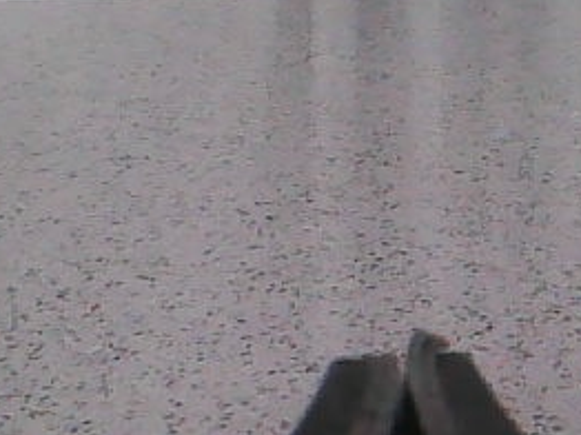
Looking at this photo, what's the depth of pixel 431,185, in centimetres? 37.6 cm.
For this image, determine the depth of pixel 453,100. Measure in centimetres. 45.4 cm.
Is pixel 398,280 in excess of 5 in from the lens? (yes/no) Yes.
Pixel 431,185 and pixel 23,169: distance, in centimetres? 15.0 cm.
